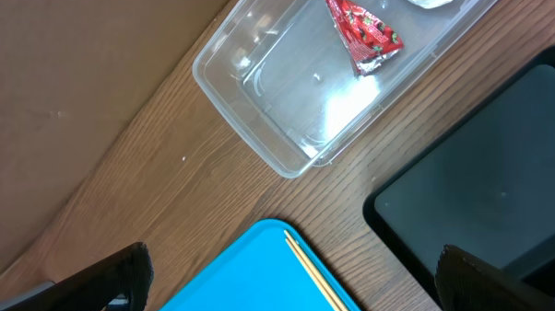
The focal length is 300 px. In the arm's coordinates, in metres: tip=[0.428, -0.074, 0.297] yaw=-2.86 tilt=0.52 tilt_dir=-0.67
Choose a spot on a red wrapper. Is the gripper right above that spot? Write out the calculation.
Red wrapper: pixel (371, 40)
Going straight down, the gripper lands at: (369, 173)
Offset right in the picture ≈ 0.003 m
Offset up in the picture ≈ 0.167 m
Picture right, in the arm's axes = (cos(yaw), sin(yaw)) = (cos(-2.86), sin(-2.86)) = (-0.961, -0.278)
Picture up, in the arm's axes = (-sin(yaw), cos(yaw)) = (0.278, -0.961)
Move = offset right × picture right + offset up × picture up = 0.003 × (-0.961, -0.278) + 0.167 × (0.278, -0.961) = (0.044, -0.161) m
Target = tip + move = (0.428, -0.074) + (0.044, -0.161) = (0.472, -0.235) m
Distance to move = √(0.044² + (-0.161)²) = 0.167 m
Lined up (within 0.02 m)? 0.167 ≥ 0.02, so no
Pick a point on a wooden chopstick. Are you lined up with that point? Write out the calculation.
Wooden chopstick: pixel (310, 265)
Going straight down, the gripper lands at: (369, 173)
Offset right in the picture ≈ -0.078 m
Offset up in the picture ≈ -0.129 m
Picture right, in the arm's axes = (cos(yaw), sin(yaw)) = (cos(-2.86), sin(-2.86)) = (-0.961, -0.278)
Picture up, in the arm's axes = (-sin(yaw), cos(yaw)) = (0.278, -0.961)
Move = offset right × picture right + offset up × picture up = -0.078 × (-0.961, -0.278) + (-0.129) × (0.278, -0.961) = (0.039, 0.146) m
Target = tip + move = (0.428, -0.074) + (0.039, 0.146) = (0.467, 0.072) m
Distance to move = √(0.039² + 0.146²) = 0.151 m
Lined up (within 0.02 m)? 0.151 ≥ 0.02, so no
